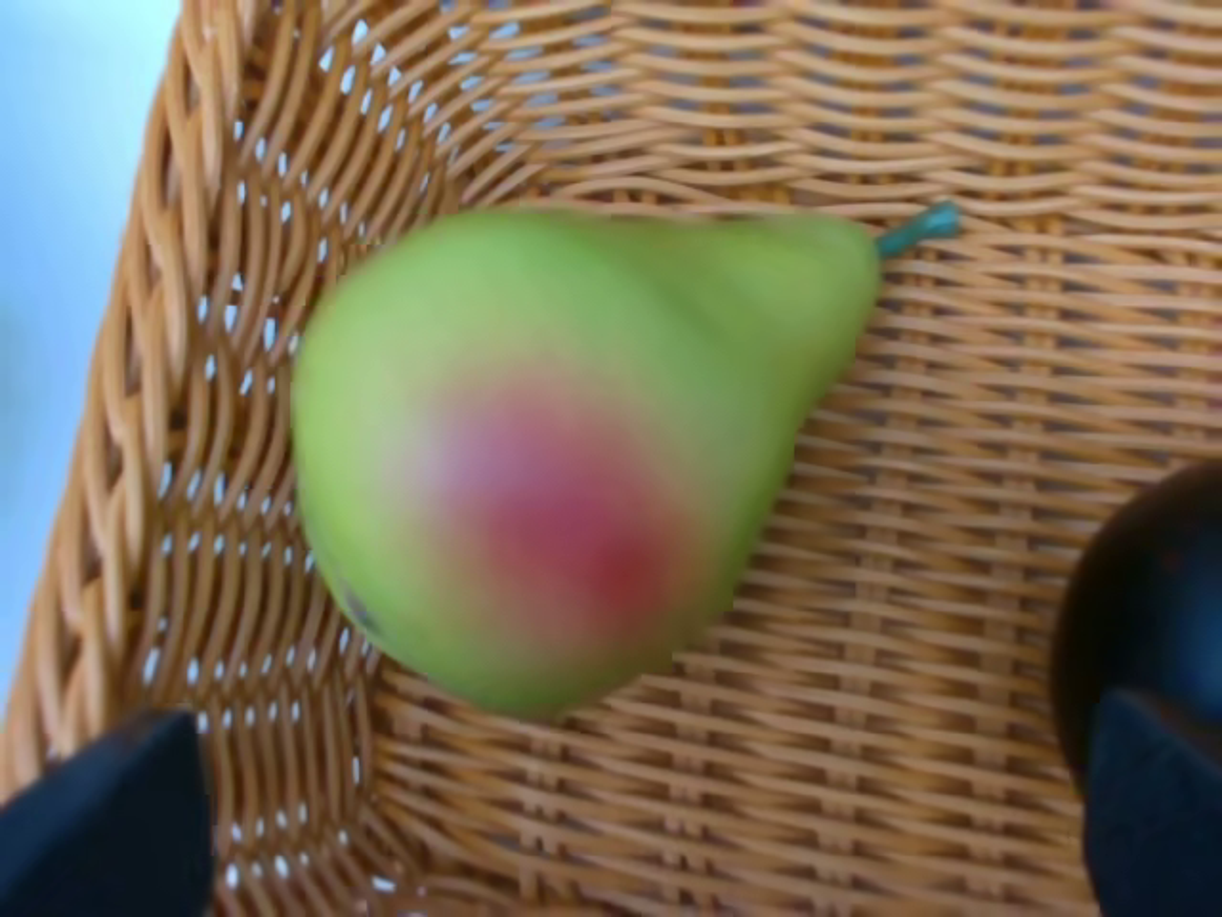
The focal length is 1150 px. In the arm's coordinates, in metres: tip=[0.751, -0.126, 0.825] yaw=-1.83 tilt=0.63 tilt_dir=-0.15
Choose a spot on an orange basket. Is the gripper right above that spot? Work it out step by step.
Orange basket: at (917, 726)
Where the gripper would land: (674, 755)
Error right in the picture ≈ 0.041 m
Error up in the picture ≈ 0.005 m
Picture right, in the arm's axes = (cos(yaw), sin(yaw)) = (cos(-1.83), sin(-1.83)) = (-0.256, -0.967)
Picture up, in the arm's axes = (-sin(yaw), cos(yaw)) = (0.967, -0.256)
Move = error right * picture right + error up * picture up = 0.041 * (-0.256, -0.967) + 0.005 * (0.967, -0.256) = (-0.006, -0.041) m
New position = tip + move = (0.751, -0.126) + (-0.006, -0.041) = (0.745, -0.167) m
Distance to move = sqrt((-0.006)^2 + (-0.041)^2) = 0.041 m
Lined up (within 0.02 m)? 0.041 >= 0.02, so no
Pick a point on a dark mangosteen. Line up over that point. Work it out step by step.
Dark mangosteen: at (1146, 583)
Where the gripper would land: (674, 755)
Error right in the picture ≈ 0.063 m
Error up in the picture ≈ 0.022 m
Picture right, in the arm's axes = (cos(yaw), sin(yaw)) = (cos(-1.83), sin(-1.83)) = (-0.256, -0.967)
Picture up, in the arm's axes = (-sin(yaw), cos(yaw)) = (0.967, -0.256)
Move = error right * picture right + error up * picture up = 0.063 * (-0.256, -0.967) + 0.022 * (0.967, -0.256) = (0.005, -0.067) m
New position = tip + move = (0.751, -0.126) + (0.005, -0.067) = (0.756, -0.193) m
Distance to move = sqrt(0.005^2 + (-0.067)^2) = 0.067 m
Already lined up (within 0.02 m)? 0.067 >= 0.02, so no
